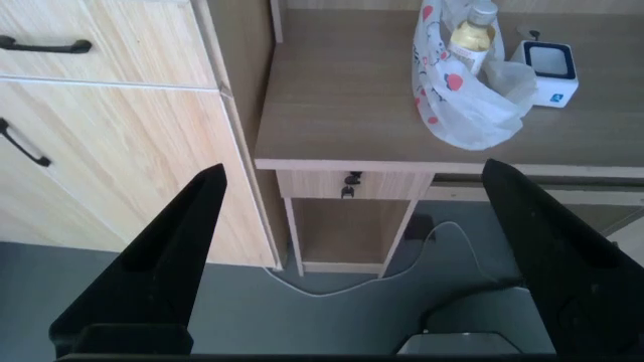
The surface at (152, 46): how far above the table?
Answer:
Measured up from the table, the surface at (152, 46) is at 17.6 centimeters.
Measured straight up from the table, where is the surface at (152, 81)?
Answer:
The surface at (152, 81) is 11.8 centimeters above the table.
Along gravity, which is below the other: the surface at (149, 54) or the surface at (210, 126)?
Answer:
Of the surface at (149, 54) and the surface at (210, 126), the surface at (210, 126) is lower.
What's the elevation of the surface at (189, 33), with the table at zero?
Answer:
Relative to the table, the height of the surface at (189, 33) is 19.7 centimeters.
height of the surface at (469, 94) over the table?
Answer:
Measured up from the table, the surface at (469, 94) is at 9.8 centimeters.
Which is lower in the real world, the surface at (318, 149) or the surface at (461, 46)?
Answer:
The one that's lower is the surface at (318, 149).
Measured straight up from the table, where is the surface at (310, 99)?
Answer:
Relative to the table, the height of the surface at (310, 99) is 0.0 centimeters.
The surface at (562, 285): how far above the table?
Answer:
Measured up from the table, the surface at (562, 285) is at 35.1 centimeters.
